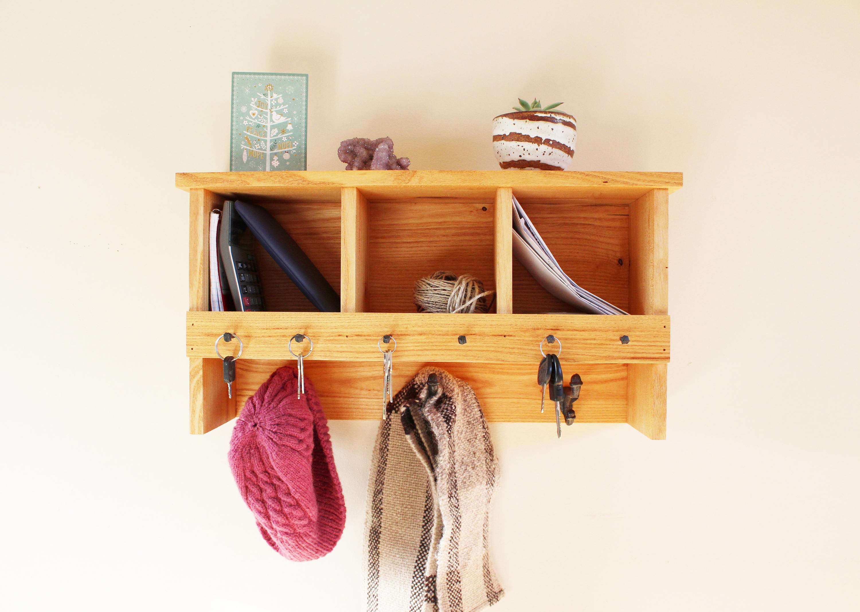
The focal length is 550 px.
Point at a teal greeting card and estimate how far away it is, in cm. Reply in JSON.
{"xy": [269, 121], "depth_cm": 62.2}
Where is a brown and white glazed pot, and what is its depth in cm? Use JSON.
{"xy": [534, 139], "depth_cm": 57.8}
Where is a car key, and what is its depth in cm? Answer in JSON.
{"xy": [556, 389], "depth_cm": 54.7}
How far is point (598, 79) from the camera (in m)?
0.689
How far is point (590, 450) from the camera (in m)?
0.709
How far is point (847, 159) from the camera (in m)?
0.685
